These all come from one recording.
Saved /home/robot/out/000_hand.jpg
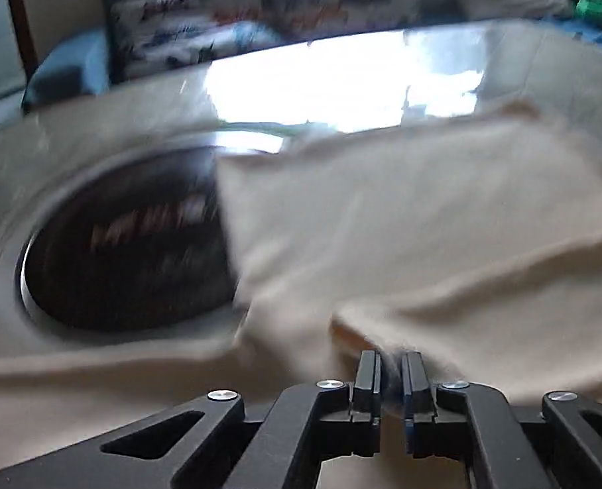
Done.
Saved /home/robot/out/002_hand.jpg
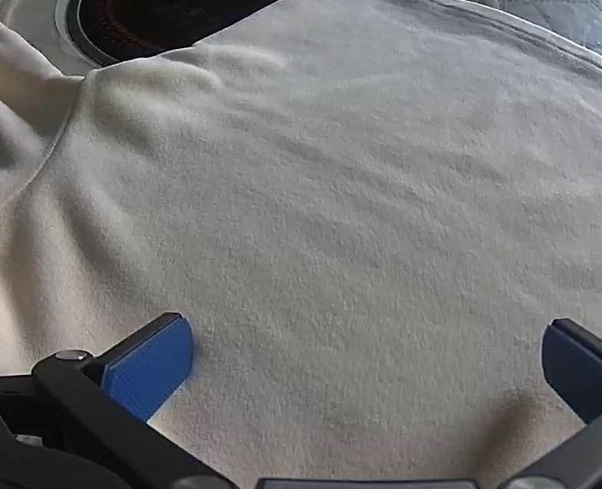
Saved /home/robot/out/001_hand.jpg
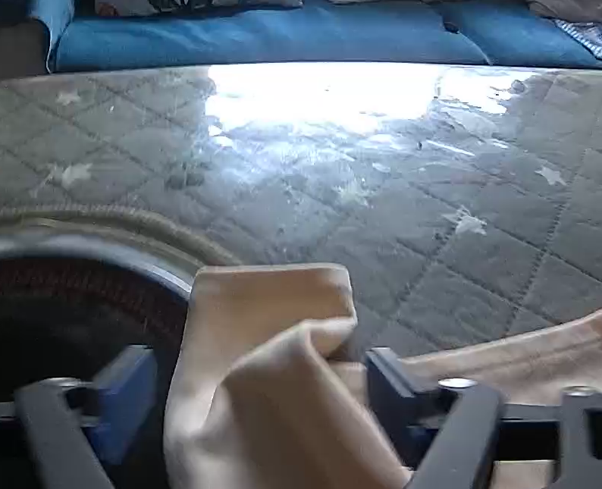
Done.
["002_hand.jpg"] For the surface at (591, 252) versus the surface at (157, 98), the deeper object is the surface at (157, 98).
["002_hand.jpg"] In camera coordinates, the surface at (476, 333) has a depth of 16.7 cm.
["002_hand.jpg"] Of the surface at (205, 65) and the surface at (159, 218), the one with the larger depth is the surface at (205, 65).
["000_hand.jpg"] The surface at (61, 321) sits 26.6 cm from the camera.
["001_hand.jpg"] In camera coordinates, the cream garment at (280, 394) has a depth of 17.9 cm.
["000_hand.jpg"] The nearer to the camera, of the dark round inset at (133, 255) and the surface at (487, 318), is the surface at (487, 318).
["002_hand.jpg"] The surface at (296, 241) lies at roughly 18.9 cm from the camera.
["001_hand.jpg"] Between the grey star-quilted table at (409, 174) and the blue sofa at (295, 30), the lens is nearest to the grey star-quilted table.
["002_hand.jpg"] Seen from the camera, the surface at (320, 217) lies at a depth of 19.6 cm.
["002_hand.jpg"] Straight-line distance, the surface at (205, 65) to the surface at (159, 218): 9.5 cm.
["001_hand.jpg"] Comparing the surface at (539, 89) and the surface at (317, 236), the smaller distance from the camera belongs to the surface at (317, 236).
